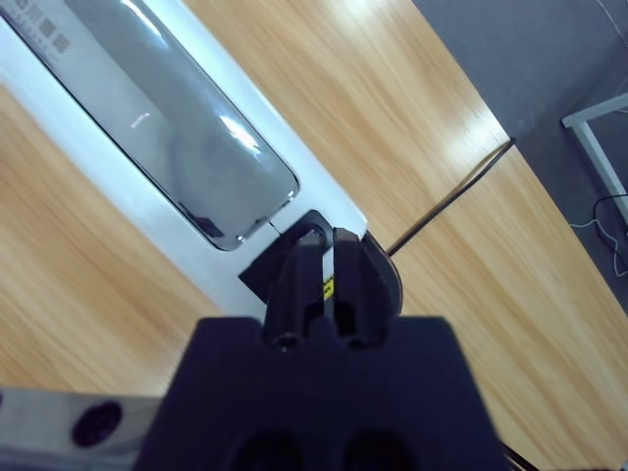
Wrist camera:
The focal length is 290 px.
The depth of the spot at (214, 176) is 13 centimeters.
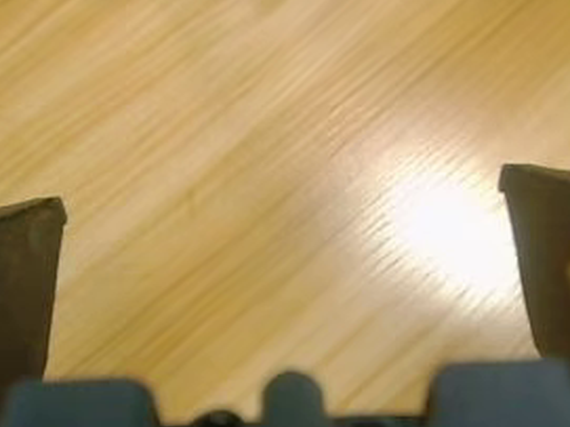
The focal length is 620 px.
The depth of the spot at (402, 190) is 28 centimeters.
